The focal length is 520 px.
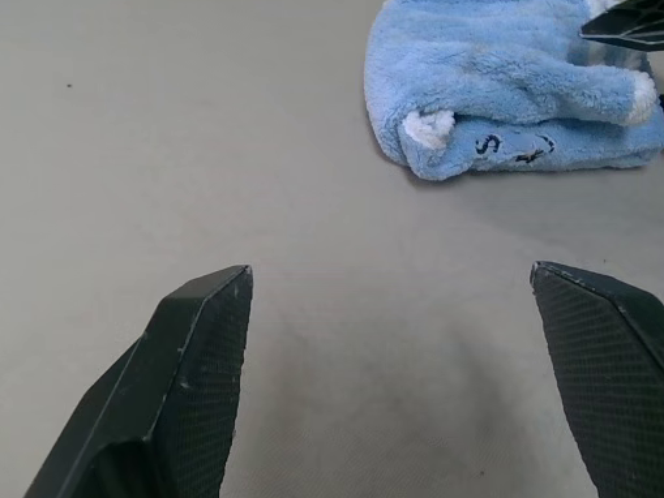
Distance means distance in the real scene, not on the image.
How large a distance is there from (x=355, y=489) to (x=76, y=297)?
0.115 metres

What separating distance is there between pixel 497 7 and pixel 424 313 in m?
0.160

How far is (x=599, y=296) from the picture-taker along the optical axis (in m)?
0.078

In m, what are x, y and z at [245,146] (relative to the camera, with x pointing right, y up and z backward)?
(-0.040, 0.048, -0.241)

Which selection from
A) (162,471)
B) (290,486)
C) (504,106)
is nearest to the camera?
(162,471)

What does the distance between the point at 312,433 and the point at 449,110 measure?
0.454ft

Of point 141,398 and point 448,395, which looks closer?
point 141,398

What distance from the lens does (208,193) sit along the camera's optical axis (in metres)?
0.220

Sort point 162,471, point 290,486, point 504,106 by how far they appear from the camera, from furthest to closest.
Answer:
point 504,106 > point 290,486 > point 162,471

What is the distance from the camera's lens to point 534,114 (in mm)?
218

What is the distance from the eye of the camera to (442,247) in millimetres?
217

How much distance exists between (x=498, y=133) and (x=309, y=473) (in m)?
0.158

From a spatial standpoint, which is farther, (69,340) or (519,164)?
(519,164)

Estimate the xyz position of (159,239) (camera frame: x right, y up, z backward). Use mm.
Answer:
(-67, 4, -202)

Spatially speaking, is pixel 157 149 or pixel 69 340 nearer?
pixel 69 340

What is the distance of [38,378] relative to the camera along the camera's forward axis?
0.538 feet

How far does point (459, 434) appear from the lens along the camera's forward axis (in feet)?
0.544

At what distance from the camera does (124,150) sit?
0.232 meters

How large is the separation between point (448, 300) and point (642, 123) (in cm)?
11.8

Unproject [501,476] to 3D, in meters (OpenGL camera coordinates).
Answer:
(0.053, -0.071, -0.158)

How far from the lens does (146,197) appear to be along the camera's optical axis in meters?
0.215

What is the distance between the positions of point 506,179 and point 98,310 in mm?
187

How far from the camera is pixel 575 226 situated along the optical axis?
233 mm
